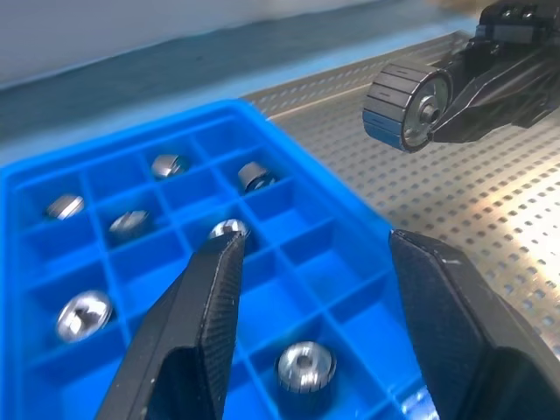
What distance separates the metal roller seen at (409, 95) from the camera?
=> The range from the camera to the metal roller seen at (409, 95) is 13.2 cm.
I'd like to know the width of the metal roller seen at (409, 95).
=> The metal roller seen at (409, 95) is roughly 3.1 cm across.
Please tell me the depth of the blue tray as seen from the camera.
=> The z-distance from the camera to the blue tray is 24.3 cm.
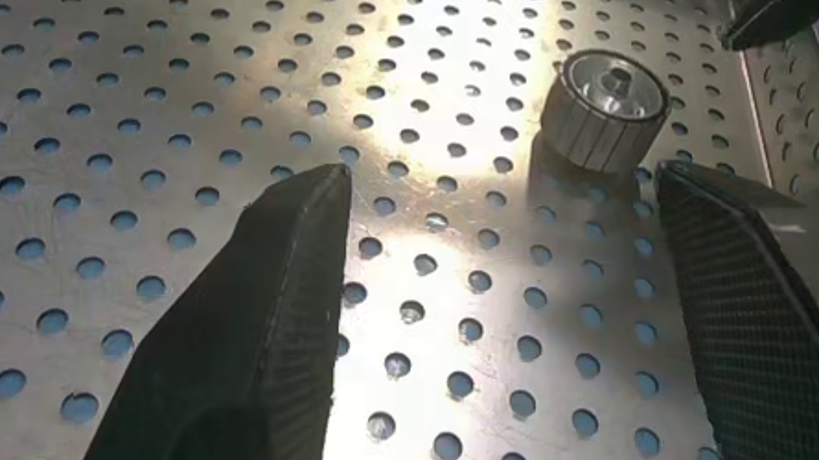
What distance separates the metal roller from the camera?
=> The range from the camera to the metal roller is 21.5 cm.
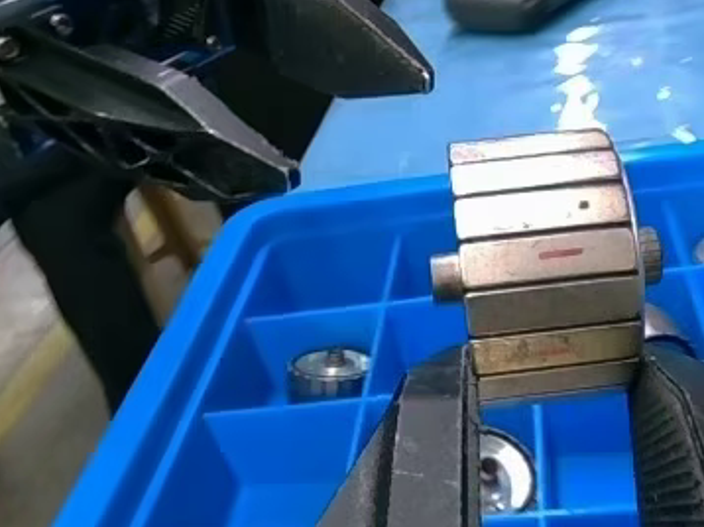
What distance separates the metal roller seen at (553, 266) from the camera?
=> The range from the camera to the metal roller seen at (553, 266) is 9.8 cm.
